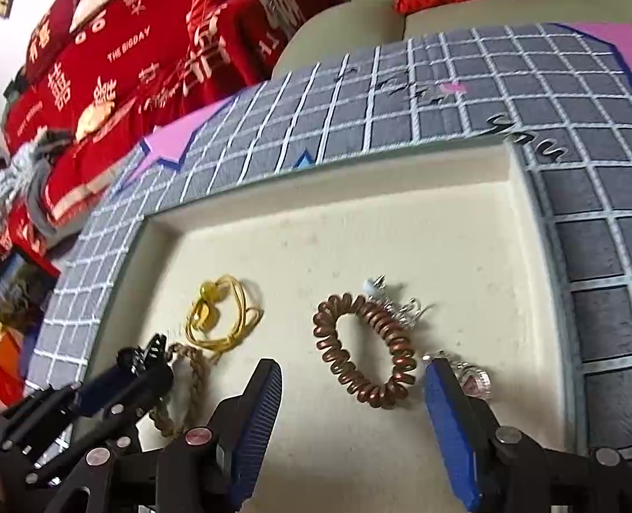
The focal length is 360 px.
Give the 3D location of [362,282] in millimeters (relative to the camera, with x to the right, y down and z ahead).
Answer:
(26, 14, 196)

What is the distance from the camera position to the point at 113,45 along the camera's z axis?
1314mm

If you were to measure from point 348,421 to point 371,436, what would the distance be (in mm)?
14

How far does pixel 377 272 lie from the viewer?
7.72 inches

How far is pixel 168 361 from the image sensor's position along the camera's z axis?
213 millimetres

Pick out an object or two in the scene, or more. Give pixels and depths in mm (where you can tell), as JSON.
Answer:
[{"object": "cream tray", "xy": [529, 208], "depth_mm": 148}, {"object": "copper coil bracelet", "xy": [364, 350]}]

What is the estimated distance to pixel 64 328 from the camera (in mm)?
338

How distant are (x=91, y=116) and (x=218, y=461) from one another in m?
1.88

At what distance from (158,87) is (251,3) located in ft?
1.64

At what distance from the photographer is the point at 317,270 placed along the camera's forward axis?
0.21 m

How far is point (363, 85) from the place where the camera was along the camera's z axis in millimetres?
327

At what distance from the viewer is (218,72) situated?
31.78 inches

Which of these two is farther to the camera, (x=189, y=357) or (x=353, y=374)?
(x=189, y=357)

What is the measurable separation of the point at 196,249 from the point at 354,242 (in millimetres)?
140

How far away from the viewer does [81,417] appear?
159 mm

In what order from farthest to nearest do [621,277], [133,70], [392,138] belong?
[133,70], [392,138], [621,277]

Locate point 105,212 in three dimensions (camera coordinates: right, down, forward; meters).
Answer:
(-0.304, -0.067, 0.445)

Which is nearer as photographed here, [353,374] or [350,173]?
[353,374]
